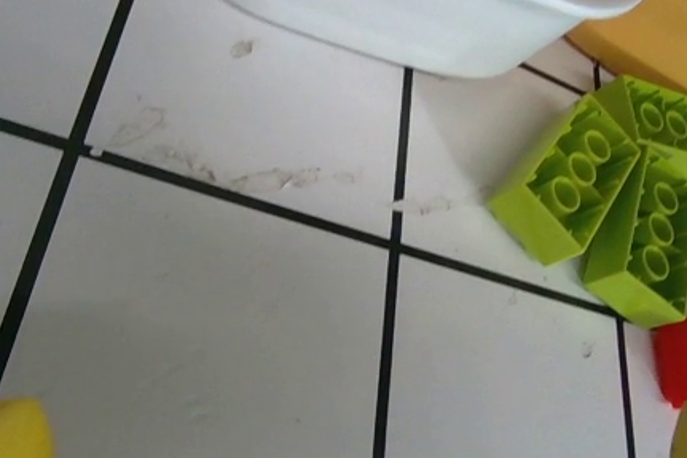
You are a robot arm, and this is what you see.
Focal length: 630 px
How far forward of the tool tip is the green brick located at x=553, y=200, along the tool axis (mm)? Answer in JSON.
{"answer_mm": 124}
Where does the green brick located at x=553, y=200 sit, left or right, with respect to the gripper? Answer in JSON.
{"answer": "right"}
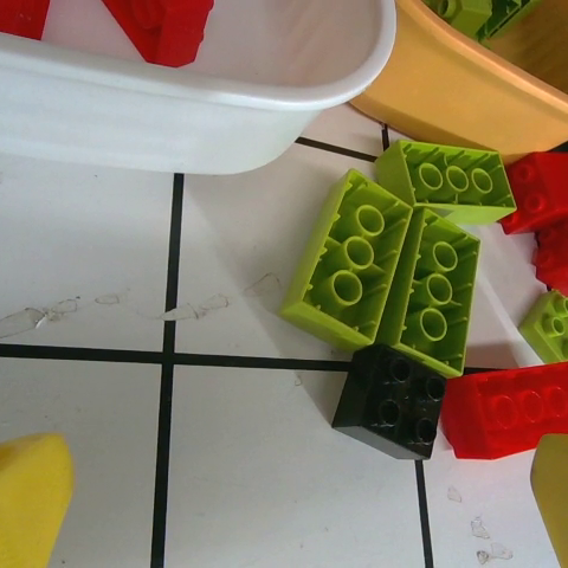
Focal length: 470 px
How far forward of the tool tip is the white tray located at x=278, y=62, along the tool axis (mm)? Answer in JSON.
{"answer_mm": 157}
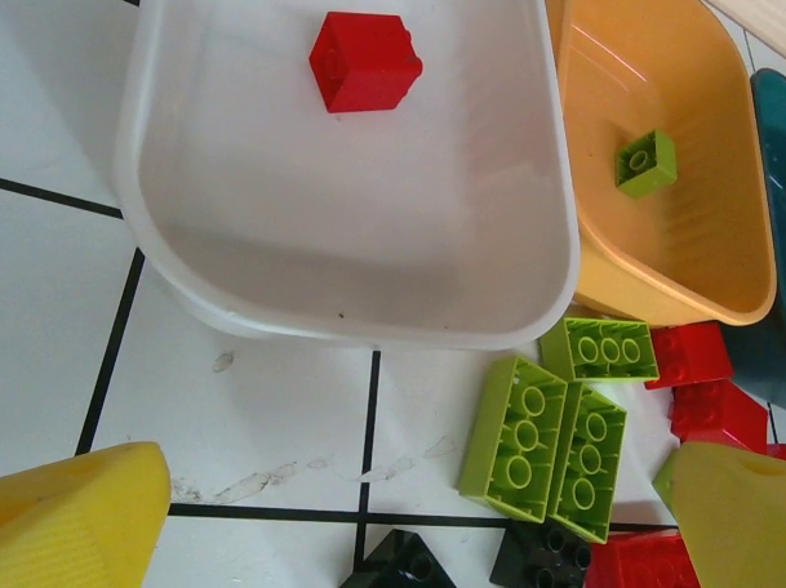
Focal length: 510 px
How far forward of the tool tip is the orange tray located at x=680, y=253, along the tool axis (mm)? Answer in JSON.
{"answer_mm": 237}
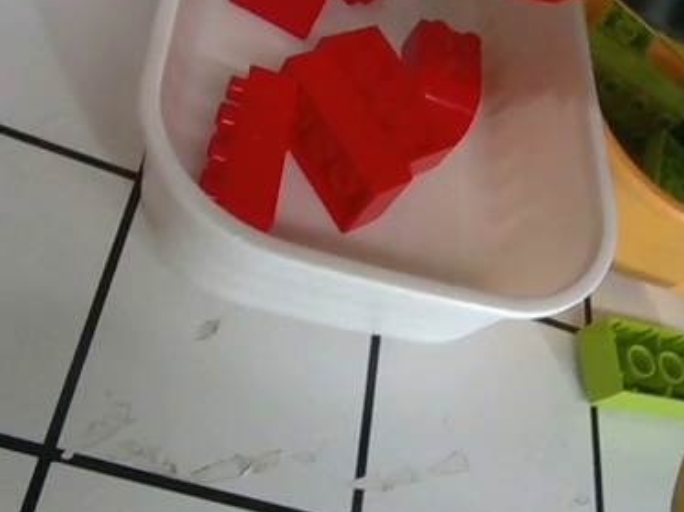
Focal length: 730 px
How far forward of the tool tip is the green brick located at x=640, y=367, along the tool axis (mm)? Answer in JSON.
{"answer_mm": 167}
